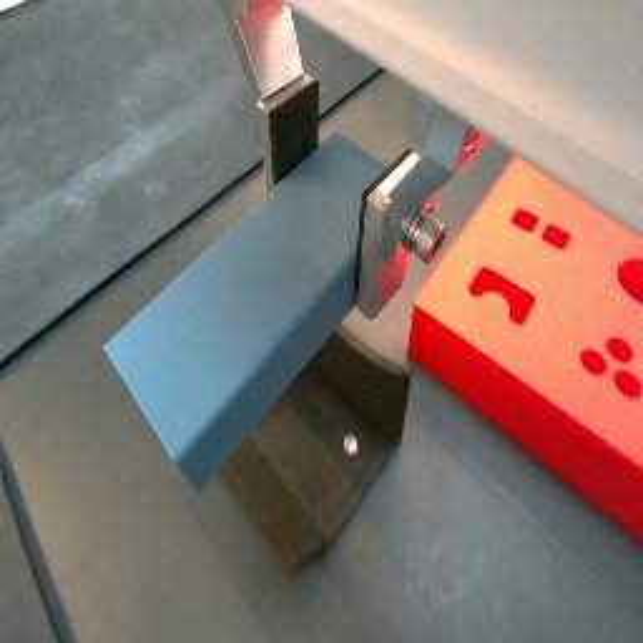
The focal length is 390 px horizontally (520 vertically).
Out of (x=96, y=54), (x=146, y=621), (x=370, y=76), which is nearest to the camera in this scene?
(x=146, y=621)

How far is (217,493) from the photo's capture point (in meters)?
0.28

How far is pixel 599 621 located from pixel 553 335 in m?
0.13

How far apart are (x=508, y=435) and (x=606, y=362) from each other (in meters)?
0.07

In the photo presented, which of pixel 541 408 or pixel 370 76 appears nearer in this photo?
pixel 541 408

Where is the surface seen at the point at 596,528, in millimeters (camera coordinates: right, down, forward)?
(181, 100, 249)

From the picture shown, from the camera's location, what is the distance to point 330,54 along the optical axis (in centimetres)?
51.2

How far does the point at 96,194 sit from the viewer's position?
0.39 meters

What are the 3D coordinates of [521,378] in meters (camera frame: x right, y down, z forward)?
(0.132, 0.027, 0.249)

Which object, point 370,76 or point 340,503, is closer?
point 340,503

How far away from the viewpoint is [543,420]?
0.25 metres

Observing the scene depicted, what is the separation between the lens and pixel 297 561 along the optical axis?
0.22 meters

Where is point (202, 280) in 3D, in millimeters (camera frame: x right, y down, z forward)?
(-37, -10, 131)

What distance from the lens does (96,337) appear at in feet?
1.18

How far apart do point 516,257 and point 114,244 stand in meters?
0.37

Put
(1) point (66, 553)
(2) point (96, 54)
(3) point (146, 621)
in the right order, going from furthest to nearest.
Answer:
(2) point (96, 54), (1) point (66, 553), (3) point (146, 621)

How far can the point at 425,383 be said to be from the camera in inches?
12.20

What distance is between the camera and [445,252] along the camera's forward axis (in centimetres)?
37.5

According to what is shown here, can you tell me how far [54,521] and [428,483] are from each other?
26.9cm

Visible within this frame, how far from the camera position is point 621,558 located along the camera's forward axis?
240mm

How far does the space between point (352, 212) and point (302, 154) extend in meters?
0.03

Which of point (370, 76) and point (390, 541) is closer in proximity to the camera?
point (390, 541)

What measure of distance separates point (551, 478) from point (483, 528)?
5.7 centimetres
